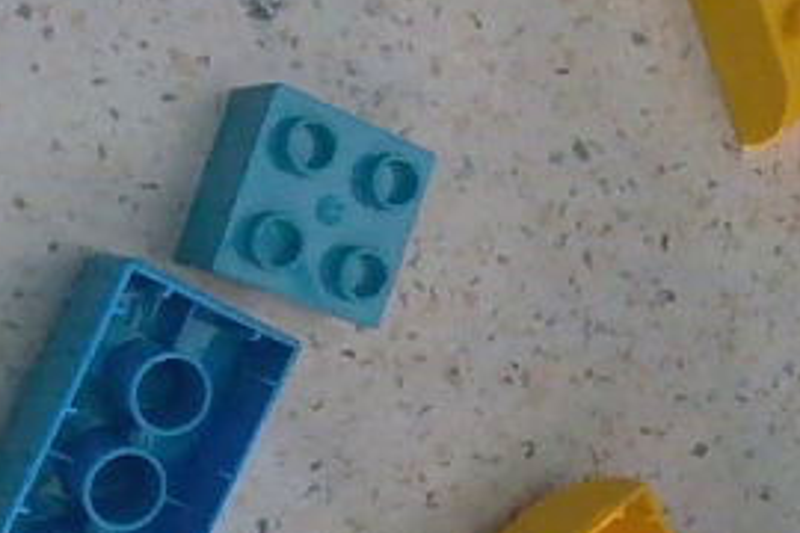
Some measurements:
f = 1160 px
The width across the small blue square works out to 4 centimetres.
The distance between the lens and the small blue square is 19 centimetres.
Measured from the camera, the blue brick is 18 centimetres away.
